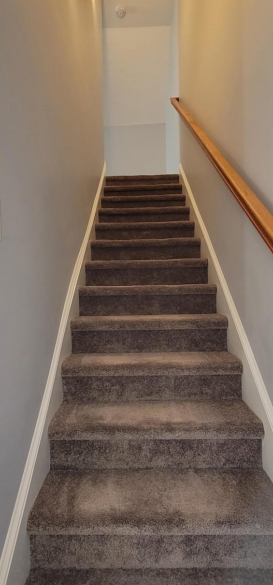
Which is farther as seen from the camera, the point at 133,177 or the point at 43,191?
the point at 133,177

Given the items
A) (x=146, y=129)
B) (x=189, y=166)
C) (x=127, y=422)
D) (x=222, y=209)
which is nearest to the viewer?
(x=127, y=422)

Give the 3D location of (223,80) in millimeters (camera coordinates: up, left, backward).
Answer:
(1155, -475, -1734)

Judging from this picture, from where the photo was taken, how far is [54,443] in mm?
1231

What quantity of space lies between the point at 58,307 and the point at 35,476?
2.30 ft

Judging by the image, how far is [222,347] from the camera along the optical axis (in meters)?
1.69

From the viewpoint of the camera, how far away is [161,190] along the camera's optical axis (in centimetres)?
320

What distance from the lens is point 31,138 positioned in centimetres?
117

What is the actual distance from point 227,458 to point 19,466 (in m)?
0.76

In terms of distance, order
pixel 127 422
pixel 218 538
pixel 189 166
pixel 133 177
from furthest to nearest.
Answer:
pixel 133 177 > pixel 189 166 > pixel 127 422 > pixel 218 538

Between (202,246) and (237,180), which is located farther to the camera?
(202,246)

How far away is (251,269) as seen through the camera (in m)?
1.40

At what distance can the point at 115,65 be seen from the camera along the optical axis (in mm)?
4397

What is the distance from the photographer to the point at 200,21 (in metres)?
2.27

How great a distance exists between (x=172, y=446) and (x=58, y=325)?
71 cm

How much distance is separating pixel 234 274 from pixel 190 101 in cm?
184

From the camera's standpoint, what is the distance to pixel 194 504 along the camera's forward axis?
3.44 feet

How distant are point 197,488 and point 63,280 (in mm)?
1075

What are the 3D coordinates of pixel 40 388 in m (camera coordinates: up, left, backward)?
(-0.37, 0.37, -1.21)

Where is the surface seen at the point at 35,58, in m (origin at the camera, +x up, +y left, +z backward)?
(0.90, 0.39, -1.22)

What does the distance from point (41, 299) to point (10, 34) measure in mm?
877

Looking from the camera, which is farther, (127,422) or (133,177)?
(133,177)

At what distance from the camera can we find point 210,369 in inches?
57.4
